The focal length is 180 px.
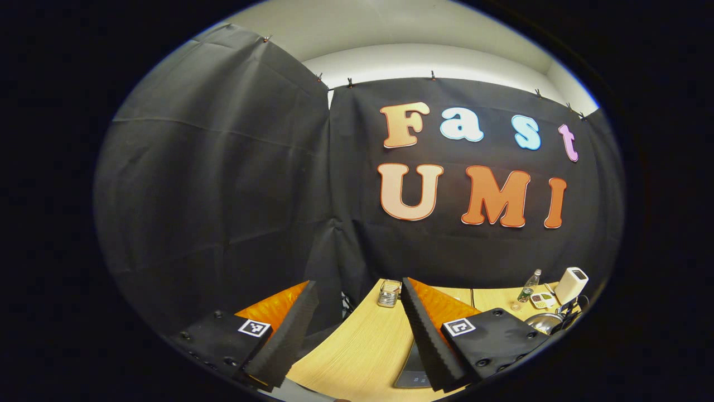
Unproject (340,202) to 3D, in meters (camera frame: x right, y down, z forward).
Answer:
(-0.098, -0.003, 0.988)

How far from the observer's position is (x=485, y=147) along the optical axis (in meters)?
0.66

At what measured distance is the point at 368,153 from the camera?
93.8 cm

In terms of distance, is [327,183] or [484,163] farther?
[327,183]

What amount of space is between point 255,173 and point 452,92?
108.2 centimetres

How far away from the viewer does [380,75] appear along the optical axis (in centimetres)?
92.5

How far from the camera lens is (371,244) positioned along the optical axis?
0.93 metres

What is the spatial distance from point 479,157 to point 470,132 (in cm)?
15.5

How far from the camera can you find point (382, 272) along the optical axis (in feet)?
2.99

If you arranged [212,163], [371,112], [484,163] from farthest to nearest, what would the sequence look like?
[371,112]
[484,163]
[212,163]

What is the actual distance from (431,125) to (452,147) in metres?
0.17

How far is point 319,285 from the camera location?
2.684ft

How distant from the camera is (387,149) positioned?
888mm

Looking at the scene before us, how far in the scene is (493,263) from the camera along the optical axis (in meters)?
0.62

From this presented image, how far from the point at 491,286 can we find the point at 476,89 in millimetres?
1222

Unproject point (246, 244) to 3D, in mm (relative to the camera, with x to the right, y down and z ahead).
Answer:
(-358, 150, 477)

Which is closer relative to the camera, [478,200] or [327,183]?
[478,200]

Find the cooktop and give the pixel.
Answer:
[415, 375]
